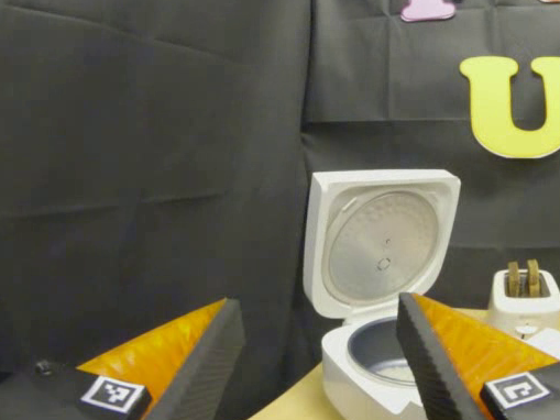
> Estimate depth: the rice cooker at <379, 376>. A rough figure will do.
404 mm
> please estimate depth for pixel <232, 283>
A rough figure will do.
991 mm
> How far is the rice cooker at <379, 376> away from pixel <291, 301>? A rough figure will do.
810 mm
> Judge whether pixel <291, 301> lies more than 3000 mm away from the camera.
no
